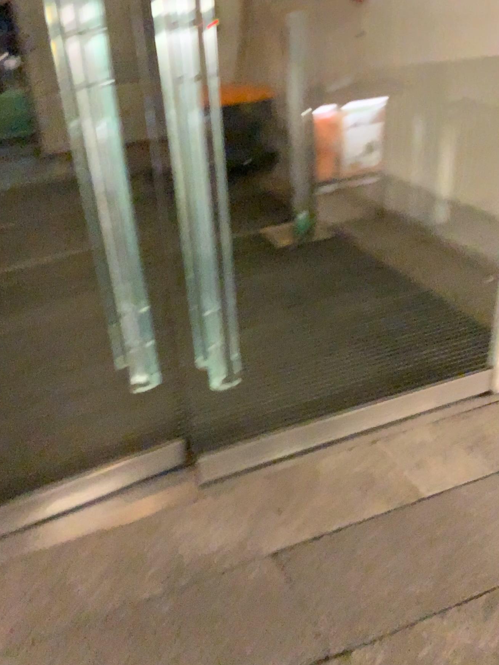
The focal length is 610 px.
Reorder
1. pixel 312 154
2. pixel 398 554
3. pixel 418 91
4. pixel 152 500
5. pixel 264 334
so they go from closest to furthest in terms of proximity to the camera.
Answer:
pixel 398 554 → pixel 152 500 → pixel 264 334 → pixel 418 91 → pixel 312 154

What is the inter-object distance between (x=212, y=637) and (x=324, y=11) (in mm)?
4105

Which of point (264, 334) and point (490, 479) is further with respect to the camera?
point (264, 334)

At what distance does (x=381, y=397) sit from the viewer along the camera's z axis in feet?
8.36

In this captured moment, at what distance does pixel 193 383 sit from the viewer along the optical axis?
267cm

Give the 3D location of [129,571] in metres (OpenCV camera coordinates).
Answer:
(-0.35, 0.71, 1.83)

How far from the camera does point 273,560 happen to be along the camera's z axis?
1.84 metres

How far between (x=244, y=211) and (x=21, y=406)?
257cm

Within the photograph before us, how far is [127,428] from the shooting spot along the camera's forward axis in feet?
8.07

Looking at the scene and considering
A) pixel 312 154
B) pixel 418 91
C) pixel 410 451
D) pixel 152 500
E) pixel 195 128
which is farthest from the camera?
pixel 312 154

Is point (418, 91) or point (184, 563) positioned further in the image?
point (418, 91)

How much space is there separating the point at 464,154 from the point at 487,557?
2.32 m

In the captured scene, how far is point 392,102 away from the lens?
12.7 ft

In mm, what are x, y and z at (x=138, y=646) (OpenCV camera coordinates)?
(-290, 818, 1620)

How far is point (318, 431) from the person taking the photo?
2251 mm

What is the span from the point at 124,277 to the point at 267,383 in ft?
3.37

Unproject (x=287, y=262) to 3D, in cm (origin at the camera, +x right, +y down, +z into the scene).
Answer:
(24, -44, 384)

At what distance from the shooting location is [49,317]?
3384 mm

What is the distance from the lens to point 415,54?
3.54 m

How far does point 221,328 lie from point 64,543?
837 millimetres

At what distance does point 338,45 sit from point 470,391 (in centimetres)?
288

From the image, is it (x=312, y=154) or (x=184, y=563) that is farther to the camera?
(x=312, y=154)

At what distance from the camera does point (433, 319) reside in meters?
3.08
